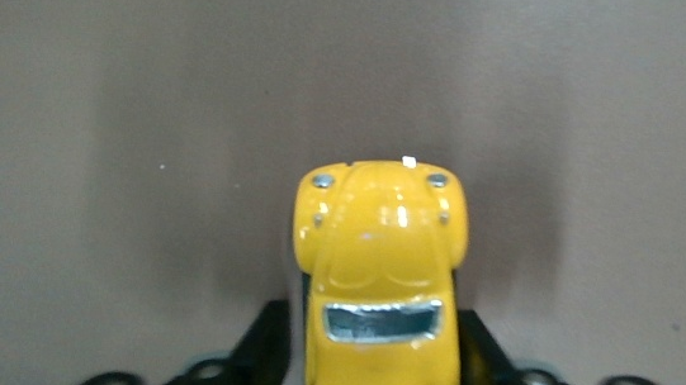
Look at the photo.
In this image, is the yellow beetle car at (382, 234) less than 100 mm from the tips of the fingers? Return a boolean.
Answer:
true
